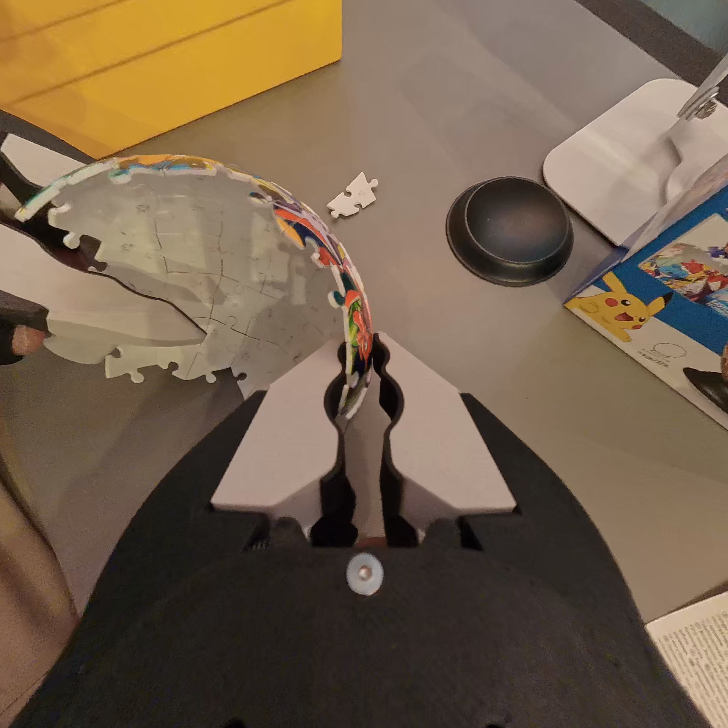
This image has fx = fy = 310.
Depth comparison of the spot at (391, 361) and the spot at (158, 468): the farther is the spot at (158, 468).
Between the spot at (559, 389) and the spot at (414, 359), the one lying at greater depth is the spot at (559, 389).
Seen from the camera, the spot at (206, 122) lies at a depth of 0.26 m.
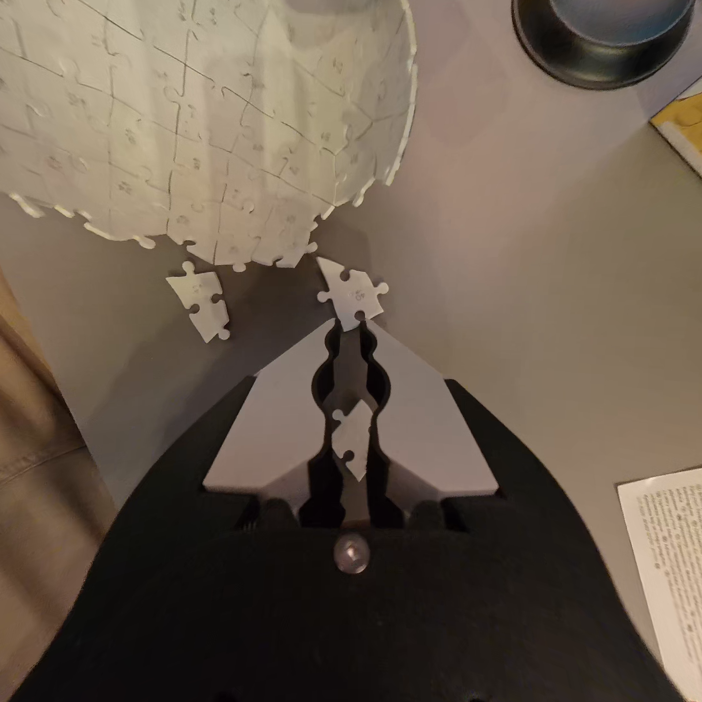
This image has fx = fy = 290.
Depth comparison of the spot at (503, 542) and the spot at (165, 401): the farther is the spot at (165, 401).
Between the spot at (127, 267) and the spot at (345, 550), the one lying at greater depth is the spot at (127, 267).
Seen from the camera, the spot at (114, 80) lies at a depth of 0.12 m.
